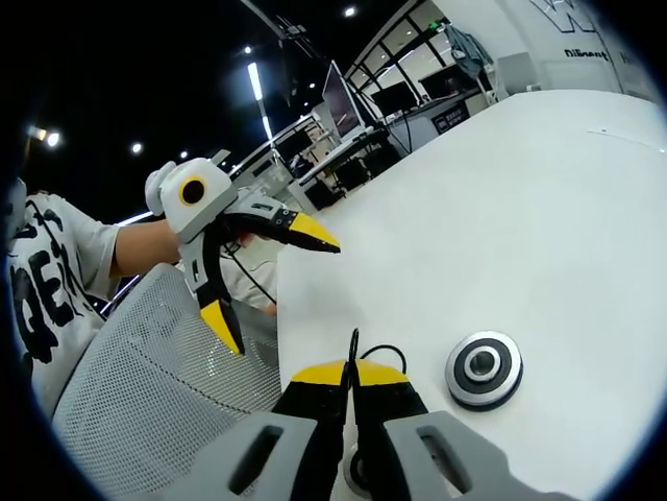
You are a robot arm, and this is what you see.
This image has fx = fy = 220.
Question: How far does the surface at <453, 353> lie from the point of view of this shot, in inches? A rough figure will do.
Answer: 4 in

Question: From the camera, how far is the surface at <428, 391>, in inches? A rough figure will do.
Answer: 4 in

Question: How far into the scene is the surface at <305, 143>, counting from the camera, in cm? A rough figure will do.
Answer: 319 cm

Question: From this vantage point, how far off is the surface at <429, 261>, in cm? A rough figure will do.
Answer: 20 cm

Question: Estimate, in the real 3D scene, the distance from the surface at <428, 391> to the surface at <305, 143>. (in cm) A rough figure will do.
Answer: 367 cm

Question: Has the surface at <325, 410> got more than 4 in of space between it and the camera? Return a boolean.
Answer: False

